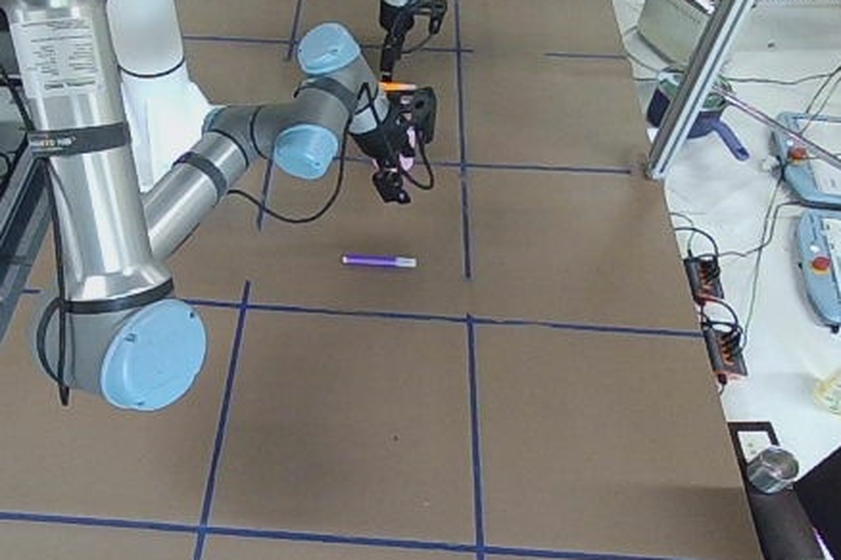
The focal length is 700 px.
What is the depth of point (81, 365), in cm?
70.5
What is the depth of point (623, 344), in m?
1.214
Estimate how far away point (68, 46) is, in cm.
61.1
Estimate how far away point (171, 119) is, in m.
1.365
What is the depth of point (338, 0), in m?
1.817
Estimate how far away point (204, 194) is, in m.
0.933
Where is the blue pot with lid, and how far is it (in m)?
(709, 121), 1.610 m
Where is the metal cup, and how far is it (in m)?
(770, 468), 1.091 m
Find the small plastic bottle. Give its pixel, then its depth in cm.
(840, 390), 121.1 cm
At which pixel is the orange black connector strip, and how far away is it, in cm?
(724, 342), 128.9 cm
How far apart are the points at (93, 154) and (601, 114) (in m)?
1.261
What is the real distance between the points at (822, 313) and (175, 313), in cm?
127.4
